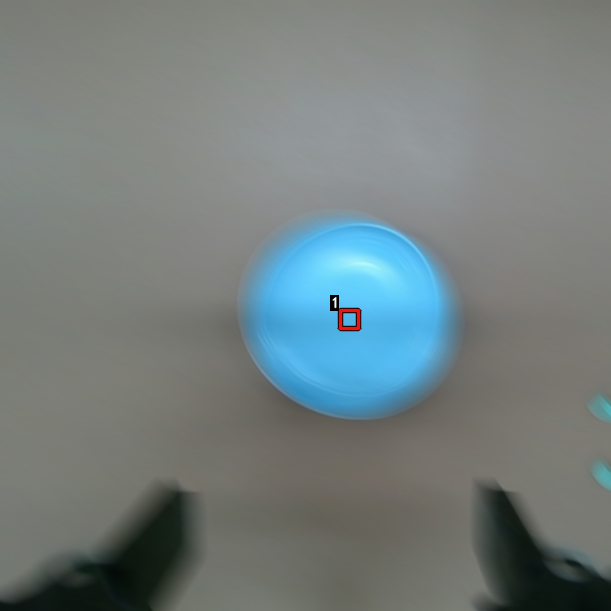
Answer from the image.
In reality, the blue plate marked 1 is 19.8 centimeters wide.
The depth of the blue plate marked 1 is 50.6 centimeters.
